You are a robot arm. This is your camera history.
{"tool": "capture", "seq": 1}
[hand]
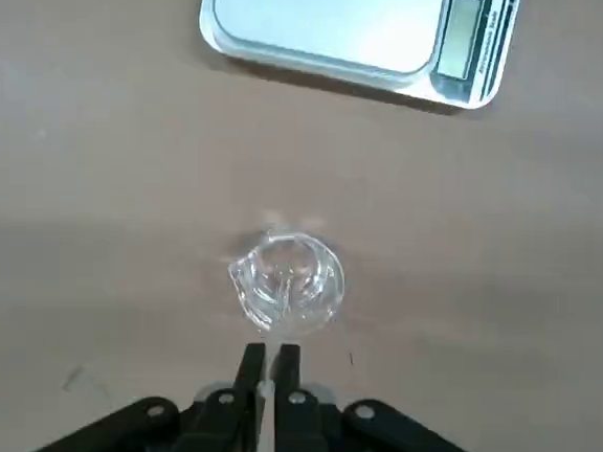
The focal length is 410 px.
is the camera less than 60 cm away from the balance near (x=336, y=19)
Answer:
yes
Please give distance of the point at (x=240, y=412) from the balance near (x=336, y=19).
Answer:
The distance is about 23.2 cm.
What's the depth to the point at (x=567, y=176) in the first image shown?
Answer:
31.1 cm.
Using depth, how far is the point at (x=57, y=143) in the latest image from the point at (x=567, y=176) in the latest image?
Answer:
37.2 cm or so.
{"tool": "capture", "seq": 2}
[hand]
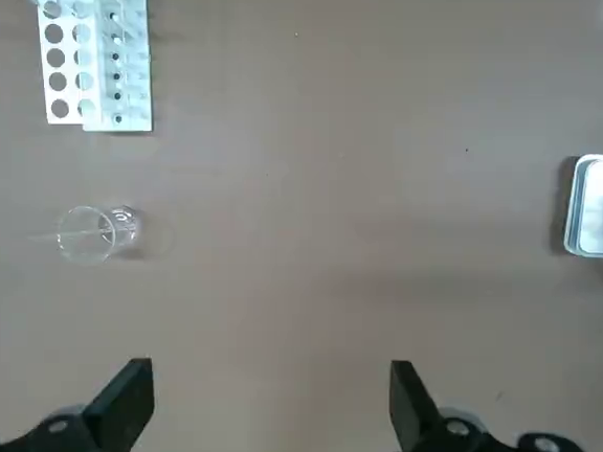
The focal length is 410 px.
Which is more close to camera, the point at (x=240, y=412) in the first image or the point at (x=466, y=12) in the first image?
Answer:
That's the point at (x=240, y=412) in the first image.
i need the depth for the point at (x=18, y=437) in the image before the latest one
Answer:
I'd estimate 28.9 cm.
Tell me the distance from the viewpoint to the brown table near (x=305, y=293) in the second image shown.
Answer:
Approximately 63.4 cm.
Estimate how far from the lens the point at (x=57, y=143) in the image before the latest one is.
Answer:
27.4 cm.
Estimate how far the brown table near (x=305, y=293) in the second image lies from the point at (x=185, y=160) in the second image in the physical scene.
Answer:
approx 27.3 cm
